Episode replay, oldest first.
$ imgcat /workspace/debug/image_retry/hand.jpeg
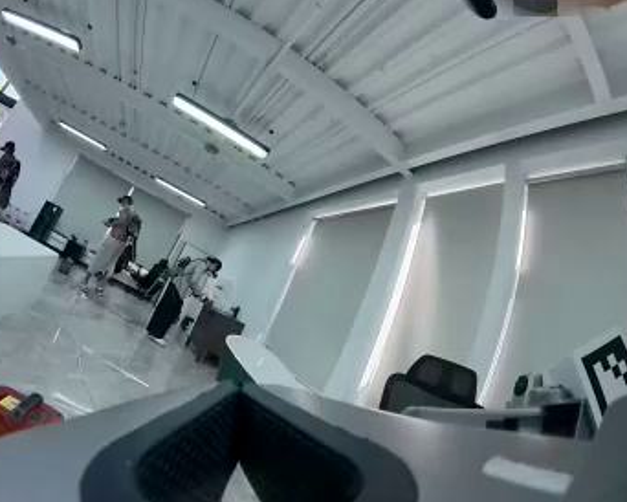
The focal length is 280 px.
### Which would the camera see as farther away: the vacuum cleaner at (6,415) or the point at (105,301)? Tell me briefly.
That would be the point at (105,301).

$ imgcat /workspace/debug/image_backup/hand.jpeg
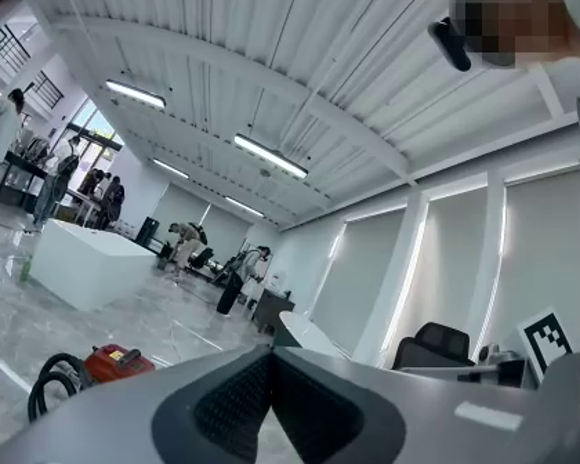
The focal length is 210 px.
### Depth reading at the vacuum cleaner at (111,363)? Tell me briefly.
Estimated at 0.51 m.

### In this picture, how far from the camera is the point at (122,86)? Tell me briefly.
About 2.24 m.

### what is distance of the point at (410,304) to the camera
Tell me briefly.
The depth is 1.94 m.

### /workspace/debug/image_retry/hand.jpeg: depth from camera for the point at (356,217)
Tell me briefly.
Looks like 3.37 m.

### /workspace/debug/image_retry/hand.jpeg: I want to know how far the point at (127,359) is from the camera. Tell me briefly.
It's 2.08 m away.

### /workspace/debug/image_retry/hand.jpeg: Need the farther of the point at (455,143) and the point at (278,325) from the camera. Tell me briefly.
I'd go with the point at (278,325).

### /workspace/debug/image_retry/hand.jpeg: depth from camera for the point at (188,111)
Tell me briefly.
That's 2.48 m.

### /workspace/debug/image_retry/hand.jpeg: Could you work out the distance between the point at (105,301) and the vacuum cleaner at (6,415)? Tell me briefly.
Close to 4.05 m.

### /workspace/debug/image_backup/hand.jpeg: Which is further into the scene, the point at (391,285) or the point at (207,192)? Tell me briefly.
The point at (207,192) is the farther one.

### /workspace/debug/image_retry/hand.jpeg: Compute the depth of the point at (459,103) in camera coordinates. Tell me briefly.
1.97 m, roughly.

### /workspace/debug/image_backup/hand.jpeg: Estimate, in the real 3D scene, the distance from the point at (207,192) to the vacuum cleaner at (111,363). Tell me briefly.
Looks like 4.94 m.

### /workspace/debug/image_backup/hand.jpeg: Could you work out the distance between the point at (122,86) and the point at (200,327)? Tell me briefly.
About 3.80 m apart.

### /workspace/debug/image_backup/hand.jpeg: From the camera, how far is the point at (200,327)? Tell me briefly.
2.37 m, roughly.

